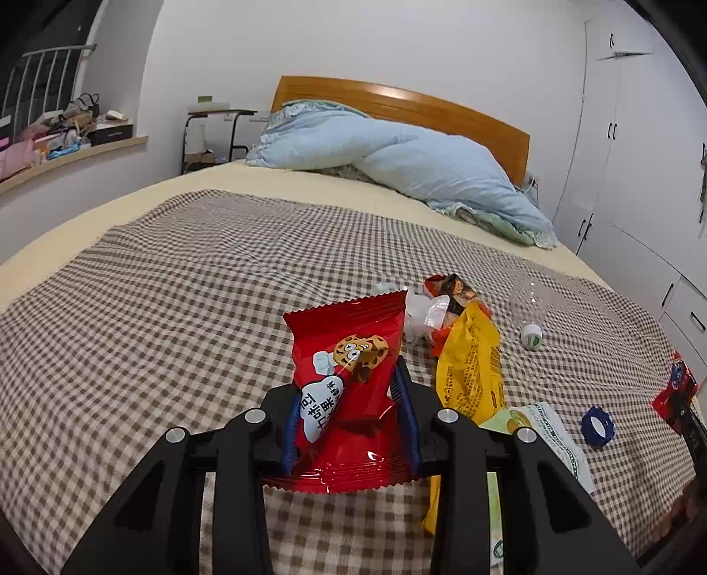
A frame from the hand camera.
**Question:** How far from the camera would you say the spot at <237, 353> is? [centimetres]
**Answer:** Around 21.9 centimetres.

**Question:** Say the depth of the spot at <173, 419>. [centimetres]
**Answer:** Around 14.7 centimetres.

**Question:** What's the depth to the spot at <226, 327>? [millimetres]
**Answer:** Around 241 millimetres.

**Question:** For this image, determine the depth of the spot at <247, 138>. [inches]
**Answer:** Around 59.9 inches.

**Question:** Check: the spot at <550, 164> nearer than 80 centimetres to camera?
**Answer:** No.

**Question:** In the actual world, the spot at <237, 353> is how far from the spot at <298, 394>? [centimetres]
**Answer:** Around 15.3 centimetres.

